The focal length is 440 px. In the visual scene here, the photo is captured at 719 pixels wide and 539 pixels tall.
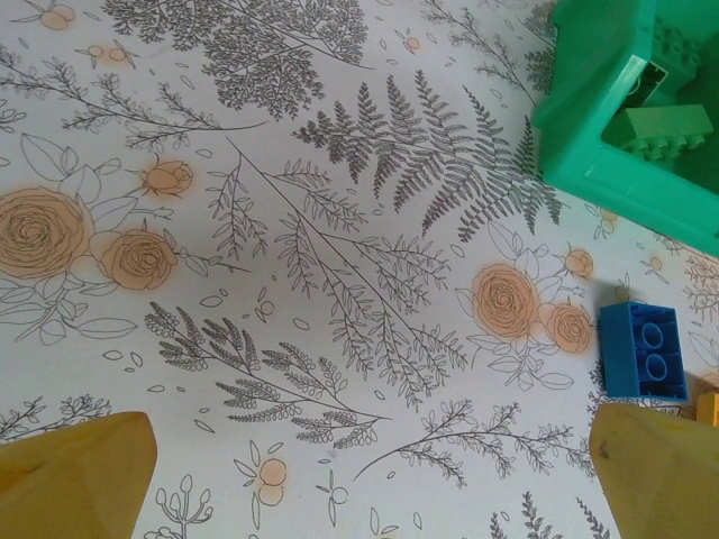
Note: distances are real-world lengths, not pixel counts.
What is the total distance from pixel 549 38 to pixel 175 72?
0.24 m

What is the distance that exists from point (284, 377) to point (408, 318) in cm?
6.4

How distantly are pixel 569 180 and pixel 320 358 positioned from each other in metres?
0.15

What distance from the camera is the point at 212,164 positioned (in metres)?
0.20

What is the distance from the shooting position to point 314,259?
20.6cm

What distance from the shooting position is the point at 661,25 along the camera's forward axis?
0.29 metres

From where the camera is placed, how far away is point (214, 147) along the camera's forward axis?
0.21 metres

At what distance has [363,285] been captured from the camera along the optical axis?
0.688 ft

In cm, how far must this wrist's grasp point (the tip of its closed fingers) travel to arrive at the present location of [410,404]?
11.2

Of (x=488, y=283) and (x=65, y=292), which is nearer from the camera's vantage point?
(x=65, y=292)

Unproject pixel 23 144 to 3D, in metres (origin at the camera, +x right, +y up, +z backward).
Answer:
(-0.144, 0.053, -0.184)

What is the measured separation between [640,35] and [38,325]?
282mm

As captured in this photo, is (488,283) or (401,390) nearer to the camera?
(401,390)

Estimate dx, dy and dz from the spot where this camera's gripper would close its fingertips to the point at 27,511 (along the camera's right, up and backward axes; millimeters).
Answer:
(-50, 0, 31)

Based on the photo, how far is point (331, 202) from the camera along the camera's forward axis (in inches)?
8.53

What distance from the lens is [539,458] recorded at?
0.21 metres

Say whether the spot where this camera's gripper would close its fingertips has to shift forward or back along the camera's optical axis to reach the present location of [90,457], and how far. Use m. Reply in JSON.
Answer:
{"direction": "back", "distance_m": 0.018}

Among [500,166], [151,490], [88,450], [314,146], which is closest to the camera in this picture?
[88,450]

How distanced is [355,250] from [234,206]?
6.1 cm

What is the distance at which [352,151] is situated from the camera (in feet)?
0.75

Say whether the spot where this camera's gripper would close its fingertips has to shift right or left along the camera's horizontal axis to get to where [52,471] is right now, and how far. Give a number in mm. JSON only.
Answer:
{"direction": "left", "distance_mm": 51}

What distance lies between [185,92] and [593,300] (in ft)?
0.79

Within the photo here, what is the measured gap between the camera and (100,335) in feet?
0.57

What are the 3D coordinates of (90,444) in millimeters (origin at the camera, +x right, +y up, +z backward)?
(-48, -31, -77)

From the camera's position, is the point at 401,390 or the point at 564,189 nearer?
the point at 401,390

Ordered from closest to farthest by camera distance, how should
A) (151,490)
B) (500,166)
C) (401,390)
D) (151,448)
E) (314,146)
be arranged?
(151,448)
(151,490)
(401,390)
(314,146)
(500,166)

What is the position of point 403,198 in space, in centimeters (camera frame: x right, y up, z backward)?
(2.1, 3.8, -22.9)
